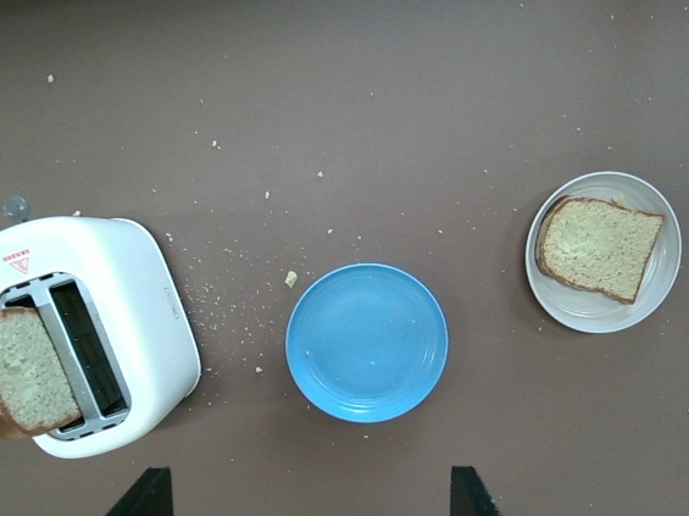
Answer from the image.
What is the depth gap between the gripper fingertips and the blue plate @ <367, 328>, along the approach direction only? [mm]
425
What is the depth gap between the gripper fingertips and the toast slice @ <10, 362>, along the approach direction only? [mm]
203
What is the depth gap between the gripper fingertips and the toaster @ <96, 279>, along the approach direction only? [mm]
258
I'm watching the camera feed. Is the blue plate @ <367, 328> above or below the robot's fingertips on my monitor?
above
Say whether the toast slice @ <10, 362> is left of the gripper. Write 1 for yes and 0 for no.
1
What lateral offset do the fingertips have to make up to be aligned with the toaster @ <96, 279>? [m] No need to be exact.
left: 0.21
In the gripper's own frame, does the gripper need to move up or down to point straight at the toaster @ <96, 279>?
up
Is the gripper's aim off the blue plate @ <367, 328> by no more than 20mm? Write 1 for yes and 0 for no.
0
